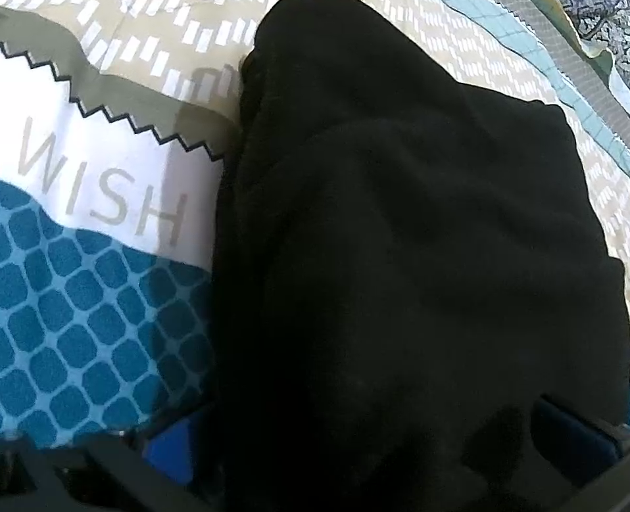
Operator: How far is the patterned bedspread at (10, 242) from me, looking through this camera (centimeters)?
Robot: 11.3 centimetres
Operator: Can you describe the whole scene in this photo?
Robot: A folded black cloth item lies on a bedspread printed with several patterns, including blue rounded shapes, beige dashes and a zigzag line. Parts of a dark gripper with blue areas show at the bottom corners of the view.
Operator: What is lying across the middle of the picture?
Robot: A folded black cloth item
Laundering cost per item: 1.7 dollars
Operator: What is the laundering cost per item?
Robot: The laundering cost is 1.7 dollars per item.
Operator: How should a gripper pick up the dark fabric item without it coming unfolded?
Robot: Grip all the folded layers together and lift slowly.
